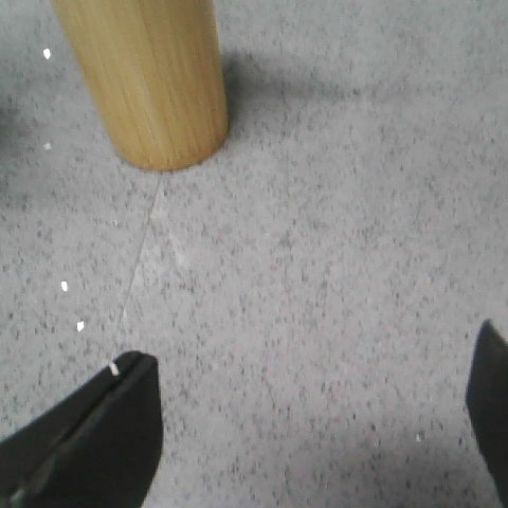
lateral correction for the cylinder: Left: 8.1cm
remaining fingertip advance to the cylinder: 18.0cm
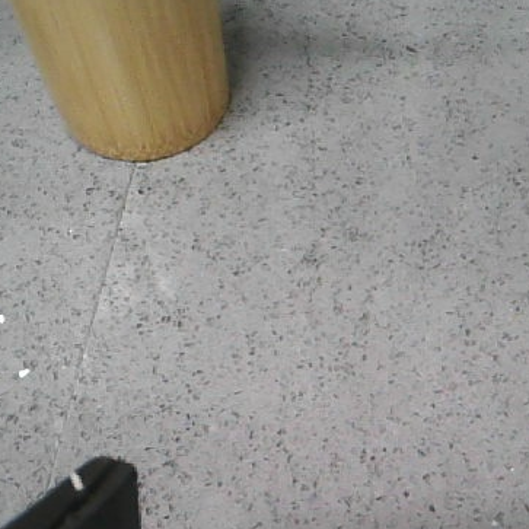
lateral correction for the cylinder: Left: 8.3cm
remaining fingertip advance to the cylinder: 19.3cm
